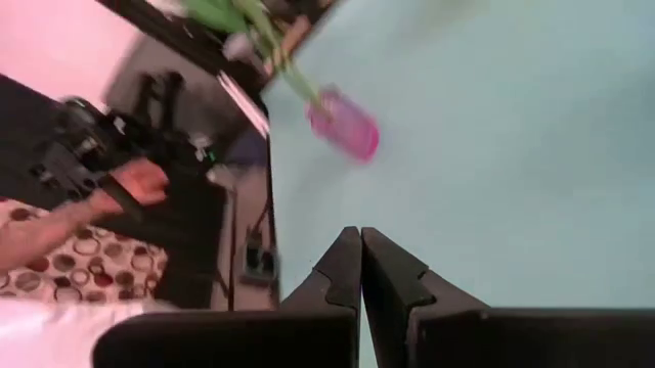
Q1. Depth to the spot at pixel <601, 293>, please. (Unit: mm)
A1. 190 millimeters

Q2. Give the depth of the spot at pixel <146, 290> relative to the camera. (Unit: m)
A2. 2.115 meters

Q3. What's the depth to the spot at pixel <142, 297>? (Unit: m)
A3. 2.073 meters

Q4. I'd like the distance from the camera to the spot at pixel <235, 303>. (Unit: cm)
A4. 218.6 centimeters

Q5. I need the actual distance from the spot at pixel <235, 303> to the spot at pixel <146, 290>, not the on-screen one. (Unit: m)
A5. 0.566 meters

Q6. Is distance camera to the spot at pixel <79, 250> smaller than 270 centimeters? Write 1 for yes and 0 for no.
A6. 1

